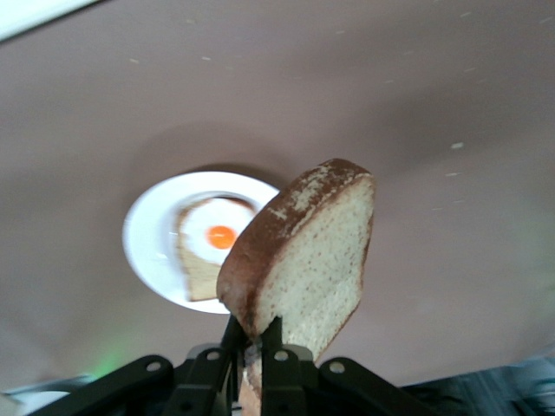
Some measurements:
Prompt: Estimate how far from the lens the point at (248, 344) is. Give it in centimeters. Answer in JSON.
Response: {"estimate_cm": 14.2}

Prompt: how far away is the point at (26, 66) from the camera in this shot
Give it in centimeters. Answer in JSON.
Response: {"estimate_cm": 32.3}

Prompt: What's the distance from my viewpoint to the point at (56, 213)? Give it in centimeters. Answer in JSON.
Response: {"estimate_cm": 42.1}

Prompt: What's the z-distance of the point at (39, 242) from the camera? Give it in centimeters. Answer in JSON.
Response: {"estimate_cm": 44.6}

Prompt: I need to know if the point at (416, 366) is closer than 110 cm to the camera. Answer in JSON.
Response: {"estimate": true}

